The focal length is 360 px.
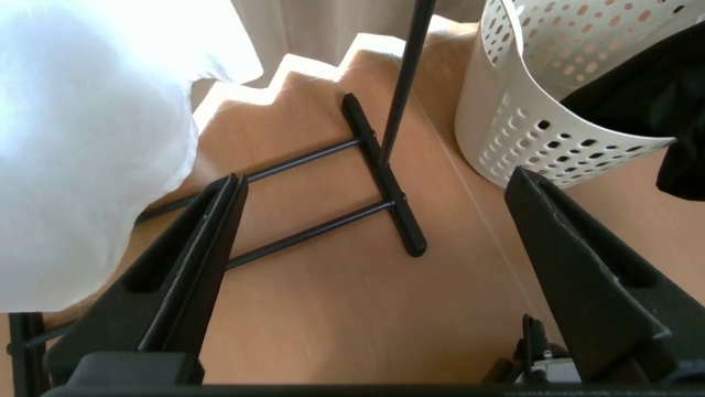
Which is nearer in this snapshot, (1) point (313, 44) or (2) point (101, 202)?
(2) point (101, 202)

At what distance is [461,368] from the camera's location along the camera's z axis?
2.235ft

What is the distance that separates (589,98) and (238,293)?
760mm

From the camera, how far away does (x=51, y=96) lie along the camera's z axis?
0.912 feet

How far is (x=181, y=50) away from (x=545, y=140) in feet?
1.786

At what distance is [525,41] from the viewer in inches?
31.74

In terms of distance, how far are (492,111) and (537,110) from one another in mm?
99

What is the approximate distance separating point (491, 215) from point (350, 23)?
517mm

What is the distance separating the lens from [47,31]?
26.7 cm

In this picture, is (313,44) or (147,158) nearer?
(147,158)

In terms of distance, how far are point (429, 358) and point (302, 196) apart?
416 mm

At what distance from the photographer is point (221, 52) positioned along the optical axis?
488mm

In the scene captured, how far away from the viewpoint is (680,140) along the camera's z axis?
1.615ft

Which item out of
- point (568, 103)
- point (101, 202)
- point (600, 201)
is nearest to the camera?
point (101, 202)

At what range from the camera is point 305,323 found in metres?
0.705

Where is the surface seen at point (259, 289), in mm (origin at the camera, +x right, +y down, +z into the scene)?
(-182, 184, 725)

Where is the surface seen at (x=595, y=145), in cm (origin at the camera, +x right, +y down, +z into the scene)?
(36.4, -7.8, 53.2)

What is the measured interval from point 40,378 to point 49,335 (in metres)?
0.072

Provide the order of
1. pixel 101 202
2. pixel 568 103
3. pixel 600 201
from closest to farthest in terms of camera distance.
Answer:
pixel 101 202 → pixel 568 103 → pixel 600 201

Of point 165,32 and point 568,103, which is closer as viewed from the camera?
point 165,32

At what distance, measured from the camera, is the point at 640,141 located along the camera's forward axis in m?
0.507

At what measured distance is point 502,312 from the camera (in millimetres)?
720

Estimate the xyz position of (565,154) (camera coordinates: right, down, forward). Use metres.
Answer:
(0.350, -0.070, 0.584)
